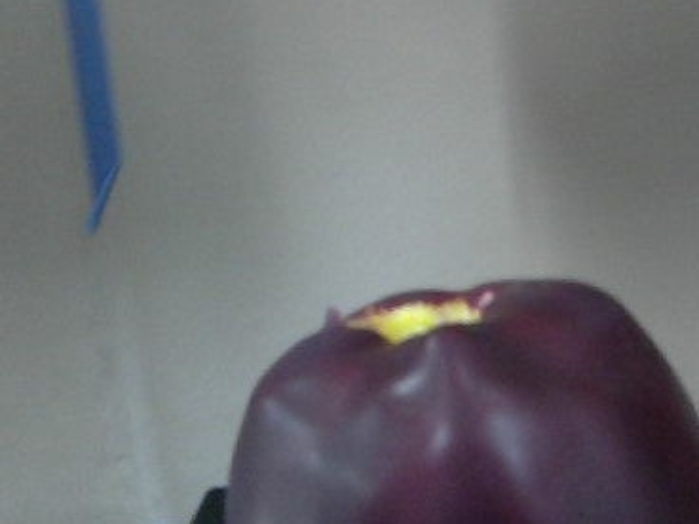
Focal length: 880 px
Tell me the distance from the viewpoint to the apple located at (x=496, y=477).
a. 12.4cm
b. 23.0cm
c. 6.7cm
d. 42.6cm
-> a.
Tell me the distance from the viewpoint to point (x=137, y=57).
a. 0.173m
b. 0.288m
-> b.
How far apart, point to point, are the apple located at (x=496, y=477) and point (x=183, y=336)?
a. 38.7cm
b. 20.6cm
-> b.
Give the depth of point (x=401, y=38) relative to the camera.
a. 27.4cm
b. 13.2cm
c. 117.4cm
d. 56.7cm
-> a.
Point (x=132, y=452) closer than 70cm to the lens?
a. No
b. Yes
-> b.
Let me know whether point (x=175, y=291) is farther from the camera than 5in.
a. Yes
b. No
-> a.
